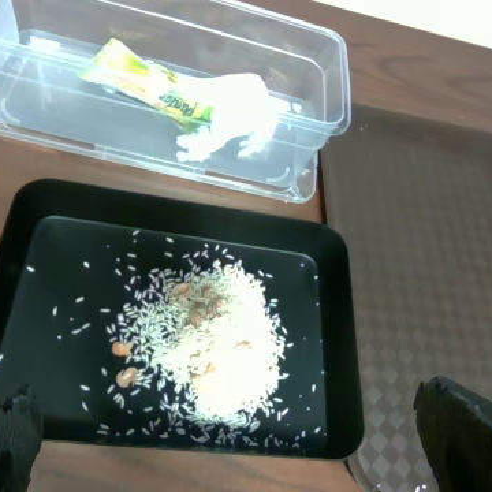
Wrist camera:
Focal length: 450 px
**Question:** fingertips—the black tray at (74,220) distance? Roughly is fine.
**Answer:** That's about 31 centimeters.

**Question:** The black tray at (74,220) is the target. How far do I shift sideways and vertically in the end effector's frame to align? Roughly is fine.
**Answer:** Move 13 centimeters to the left and 7 centimeters down.

